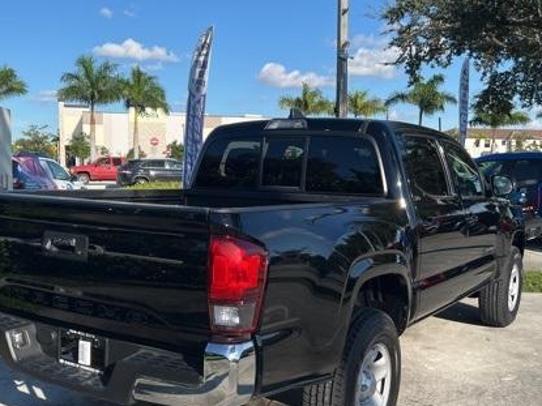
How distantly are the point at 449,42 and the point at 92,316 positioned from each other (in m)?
17.6

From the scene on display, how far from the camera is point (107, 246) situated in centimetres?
299

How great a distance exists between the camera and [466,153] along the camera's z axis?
550 centimetres

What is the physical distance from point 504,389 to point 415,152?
1831 millimetres

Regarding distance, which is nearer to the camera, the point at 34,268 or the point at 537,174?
the point at 34,268

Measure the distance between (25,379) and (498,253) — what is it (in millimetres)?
4149

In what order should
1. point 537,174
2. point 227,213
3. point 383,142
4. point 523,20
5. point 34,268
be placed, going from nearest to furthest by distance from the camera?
point 227,213, point 34,268, point 383,142, point 537,174, point 523,20

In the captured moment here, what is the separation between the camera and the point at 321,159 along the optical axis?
455cm

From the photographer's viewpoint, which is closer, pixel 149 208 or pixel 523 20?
pixel 149 208

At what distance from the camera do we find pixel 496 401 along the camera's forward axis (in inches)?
176

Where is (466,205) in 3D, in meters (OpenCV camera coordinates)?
(1.53, 0.02, 5.16)

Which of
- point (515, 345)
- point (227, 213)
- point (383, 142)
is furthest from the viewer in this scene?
point (515, 345)

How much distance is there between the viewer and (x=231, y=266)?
8.81 feet

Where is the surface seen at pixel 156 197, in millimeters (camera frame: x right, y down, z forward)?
(-923, -41, 5199)

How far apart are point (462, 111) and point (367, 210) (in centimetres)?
1484

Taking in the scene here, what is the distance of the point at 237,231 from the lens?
8.86ft

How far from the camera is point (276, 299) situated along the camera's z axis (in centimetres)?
284

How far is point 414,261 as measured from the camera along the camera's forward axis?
13.7ft

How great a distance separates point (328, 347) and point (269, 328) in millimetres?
455

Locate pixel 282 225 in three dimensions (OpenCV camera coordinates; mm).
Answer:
(52, 101, 2929)

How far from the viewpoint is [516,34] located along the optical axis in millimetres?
17523

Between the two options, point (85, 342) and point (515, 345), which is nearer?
point (85, 342)

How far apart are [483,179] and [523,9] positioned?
12100 millimetres
